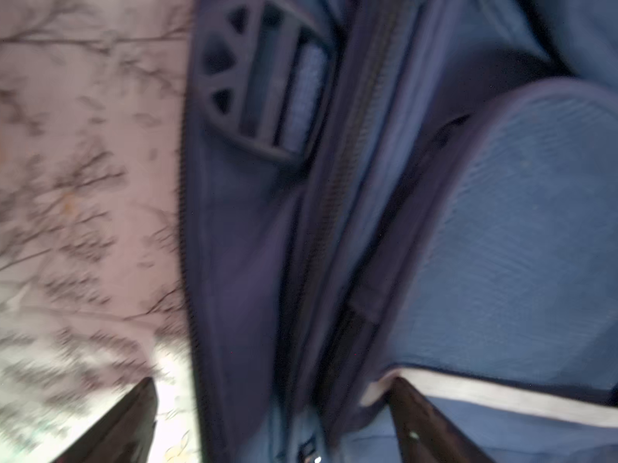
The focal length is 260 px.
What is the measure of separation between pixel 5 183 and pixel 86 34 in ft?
0.15

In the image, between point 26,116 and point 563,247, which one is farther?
point 563,247

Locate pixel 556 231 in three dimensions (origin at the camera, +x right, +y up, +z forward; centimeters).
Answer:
(7.9, 0.0, 9.6)

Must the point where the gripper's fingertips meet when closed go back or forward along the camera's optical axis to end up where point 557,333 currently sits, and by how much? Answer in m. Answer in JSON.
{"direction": "forward", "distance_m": 0.021}

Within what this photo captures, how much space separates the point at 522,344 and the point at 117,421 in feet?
0.46

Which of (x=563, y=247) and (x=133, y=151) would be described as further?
(x=563, y=247)

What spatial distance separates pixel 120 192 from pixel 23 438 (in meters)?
0.09

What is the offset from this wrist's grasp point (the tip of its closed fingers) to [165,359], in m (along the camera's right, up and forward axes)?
(-0.044, 0.007, 0.004)

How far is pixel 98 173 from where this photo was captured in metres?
0.07

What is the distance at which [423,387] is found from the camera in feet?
0.33

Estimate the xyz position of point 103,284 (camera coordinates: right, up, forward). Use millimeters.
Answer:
(-71, -17, 80)

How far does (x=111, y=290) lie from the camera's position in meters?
0.08

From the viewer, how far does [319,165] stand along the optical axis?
3.25 inches

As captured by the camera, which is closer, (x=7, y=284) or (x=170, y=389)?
(x=7, y=284)

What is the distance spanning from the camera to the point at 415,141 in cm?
8.3

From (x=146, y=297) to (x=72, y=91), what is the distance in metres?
0.07

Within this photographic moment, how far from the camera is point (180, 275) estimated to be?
0.09 metres

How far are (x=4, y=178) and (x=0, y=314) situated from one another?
0.04 m

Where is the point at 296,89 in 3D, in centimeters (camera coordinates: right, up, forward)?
(-0.5, 4.1, 8.2)

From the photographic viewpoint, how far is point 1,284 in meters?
0.07

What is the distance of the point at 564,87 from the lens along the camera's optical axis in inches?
3.13

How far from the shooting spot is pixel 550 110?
8.0 centimetres

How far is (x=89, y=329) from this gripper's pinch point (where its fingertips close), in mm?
69

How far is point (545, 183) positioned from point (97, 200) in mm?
138

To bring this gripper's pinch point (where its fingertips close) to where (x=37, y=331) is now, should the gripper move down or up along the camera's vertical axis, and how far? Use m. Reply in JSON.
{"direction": "up", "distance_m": 0.024}
